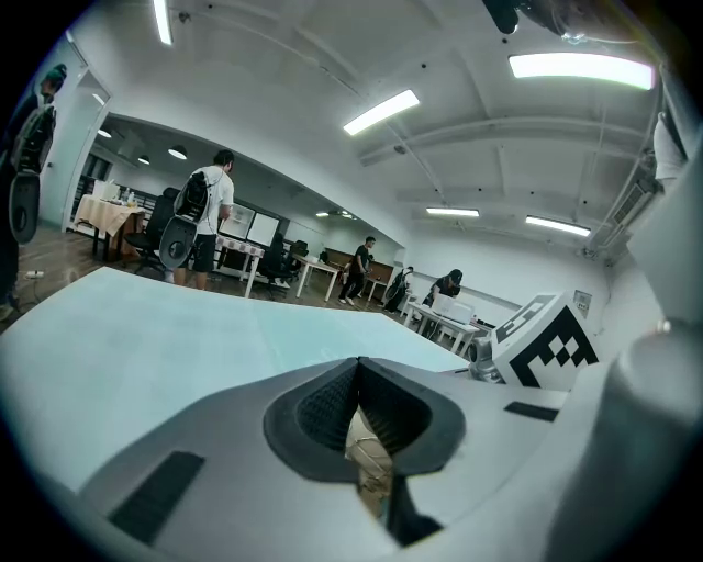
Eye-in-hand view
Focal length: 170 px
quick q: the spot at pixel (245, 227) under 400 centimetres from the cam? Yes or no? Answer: yes
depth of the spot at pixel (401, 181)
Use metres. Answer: The camera is 3.764 metres from the spot at pixel (401, 181).
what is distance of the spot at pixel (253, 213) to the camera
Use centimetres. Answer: Looks like 199.9 centimetres.
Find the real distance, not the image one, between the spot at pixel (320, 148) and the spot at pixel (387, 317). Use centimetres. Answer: Looks like 354.0 centimetres.
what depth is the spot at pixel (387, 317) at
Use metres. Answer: I'd say 0.909 metres.
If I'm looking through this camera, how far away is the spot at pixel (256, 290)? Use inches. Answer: Somewhere near 97.0 inches.
